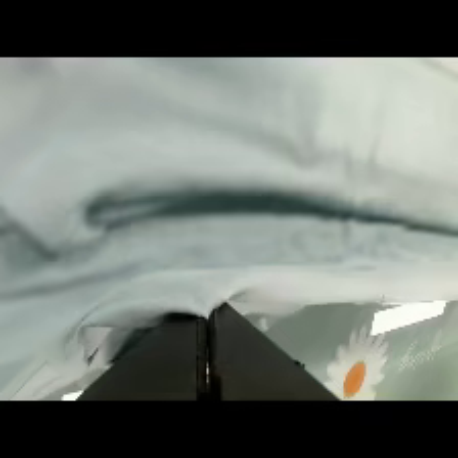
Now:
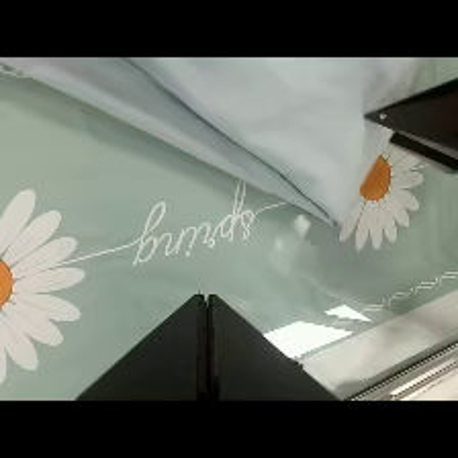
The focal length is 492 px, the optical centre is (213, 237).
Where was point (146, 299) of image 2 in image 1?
out of view
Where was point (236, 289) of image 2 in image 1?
out of view
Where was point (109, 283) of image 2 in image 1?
out of view
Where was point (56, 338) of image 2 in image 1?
out of view
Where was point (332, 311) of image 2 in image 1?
out of view
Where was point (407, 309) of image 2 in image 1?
out of view
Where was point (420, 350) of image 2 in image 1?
out of view
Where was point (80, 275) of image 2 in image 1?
out of view
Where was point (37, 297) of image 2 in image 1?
out of view
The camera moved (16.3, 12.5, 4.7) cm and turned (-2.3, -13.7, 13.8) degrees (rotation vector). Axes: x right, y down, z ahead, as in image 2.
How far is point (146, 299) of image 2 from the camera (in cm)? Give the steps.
Match in image 1: out of view, so can't triangulate
Estimated depth ≈ 33.1 cm
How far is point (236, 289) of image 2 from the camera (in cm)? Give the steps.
Match in image 1: out of view, so can't triangulate
Estimated depth ≈ 36.5 cm
